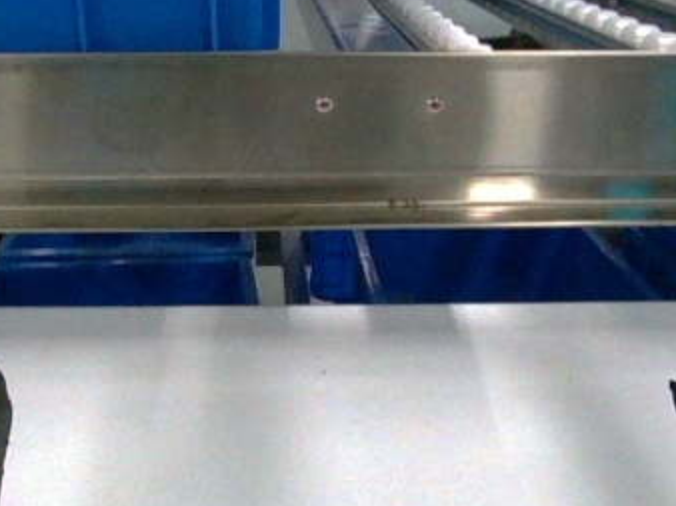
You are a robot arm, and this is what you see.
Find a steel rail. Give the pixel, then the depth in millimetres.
<263, 137>, 427 mm
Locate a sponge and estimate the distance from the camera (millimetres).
Not in the image.
